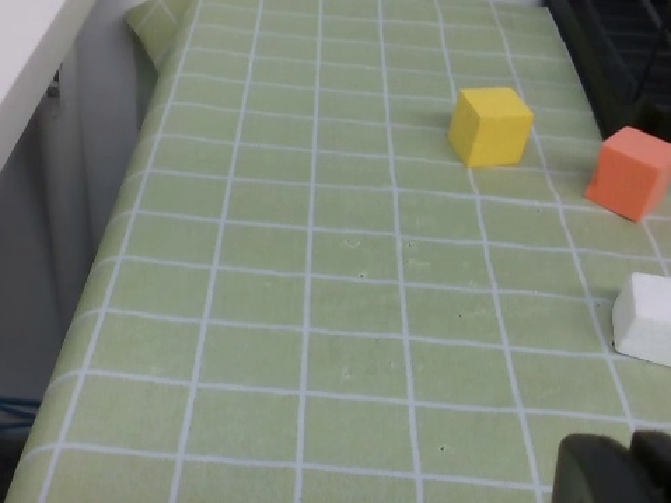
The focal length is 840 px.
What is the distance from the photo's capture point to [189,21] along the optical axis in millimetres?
695

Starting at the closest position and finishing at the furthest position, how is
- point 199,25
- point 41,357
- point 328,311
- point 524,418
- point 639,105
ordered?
point 524,418 → point 328,311 → point 639,105 → point 199,25 → point 41,357

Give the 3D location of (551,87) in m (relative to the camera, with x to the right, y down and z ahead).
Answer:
(0.163, -0.124, 0.659)

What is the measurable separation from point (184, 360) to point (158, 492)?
7.4cm

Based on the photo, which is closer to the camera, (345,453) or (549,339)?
(345,453)

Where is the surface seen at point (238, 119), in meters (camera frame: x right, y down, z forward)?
(-0.065, -0.089, 0.574)

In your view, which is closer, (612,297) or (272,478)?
(272,478)

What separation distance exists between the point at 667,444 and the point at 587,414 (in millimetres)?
297

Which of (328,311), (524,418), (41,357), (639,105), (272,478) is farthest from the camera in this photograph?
(41,357)

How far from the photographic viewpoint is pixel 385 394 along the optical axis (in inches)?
15.25

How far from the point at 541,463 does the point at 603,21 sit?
470 mm

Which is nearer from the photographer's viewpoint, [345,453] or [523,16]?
[345,453]

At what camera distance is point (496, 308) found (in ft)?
1.45

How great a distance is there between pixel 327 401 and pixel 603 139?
0.32 meters

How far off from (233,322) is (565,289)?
18.0 cm

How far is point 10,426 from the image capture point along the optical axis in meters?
1.18

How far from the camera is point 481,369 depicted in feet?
1.33

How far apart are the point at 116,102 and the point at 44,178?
115 millimetres

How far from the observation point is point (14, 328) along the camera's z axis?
1.06 metres

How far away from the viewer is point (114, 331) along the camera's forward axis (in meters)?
0.40

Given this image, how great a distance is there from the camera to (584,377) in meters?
0.41

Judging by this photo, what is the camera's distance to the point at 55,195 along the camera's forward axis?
883mm

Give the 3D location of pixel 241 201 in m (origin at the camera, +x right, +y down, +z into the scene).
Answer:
(-0.056, -0.030, 0.499)
